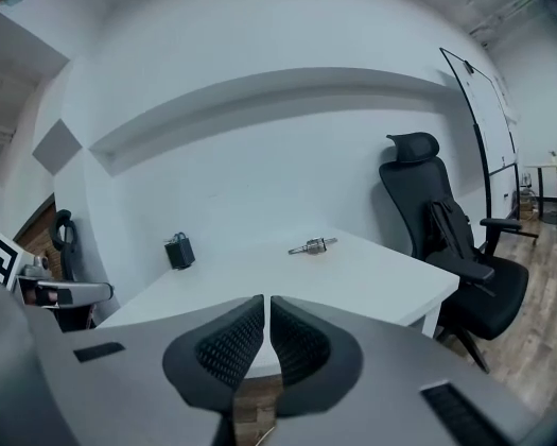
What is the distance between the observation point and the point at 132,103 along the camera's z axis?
1.552ft

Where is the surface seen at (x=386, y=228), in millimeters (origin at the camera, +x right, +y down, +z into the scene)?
(643, 39, 868)

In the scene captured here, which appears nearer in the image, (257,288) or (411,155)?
(257,288)

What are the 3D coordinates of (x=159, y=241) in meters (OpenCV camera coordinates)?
(-0.632, 0.106, 0.730)

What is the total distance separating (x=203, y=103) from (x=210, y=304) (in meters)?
0.85

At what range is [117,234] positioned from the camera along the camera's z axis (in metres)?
0.65

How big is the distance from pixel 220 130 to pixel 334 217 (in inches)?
28.88

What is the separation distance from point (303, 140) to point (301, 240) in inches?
19.38

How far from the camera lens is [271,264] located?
1.711ft

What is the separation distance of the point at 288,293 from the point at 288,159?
621 millimetres

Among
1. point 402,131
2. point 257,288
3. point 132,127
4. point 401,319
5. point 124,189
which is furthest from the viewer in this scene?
point 402,131

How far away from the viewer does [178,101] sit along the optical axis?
536mm

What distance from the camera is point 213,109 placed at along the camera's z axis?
67.4 cm

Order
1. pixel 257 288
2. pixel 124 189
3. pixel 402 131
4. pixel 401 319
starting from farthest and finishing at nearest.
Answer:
pixel 402 131, pixel 124 189, pixel 257 288, pixel 401 319

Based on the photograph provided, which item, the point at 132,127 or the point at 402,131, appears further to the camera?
the point at 402,131

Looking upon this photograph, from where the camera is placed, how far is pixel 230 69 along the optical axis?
1.697 ft

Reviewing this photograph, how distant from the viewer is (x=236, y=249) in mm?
782

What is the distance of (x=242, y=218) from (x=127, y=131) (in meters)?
0.77

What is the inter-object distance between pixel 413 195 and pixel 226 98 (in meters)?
1.05

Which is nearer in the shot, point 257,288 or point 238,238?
point 257,288

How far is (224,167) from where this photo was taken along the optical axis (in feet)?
2.37

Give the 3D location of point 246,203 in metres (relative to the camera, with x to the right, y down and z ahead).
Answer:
(-0.153, -0.094, 0.757)

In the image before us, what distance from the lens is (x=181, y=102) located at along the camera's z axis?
549 mm
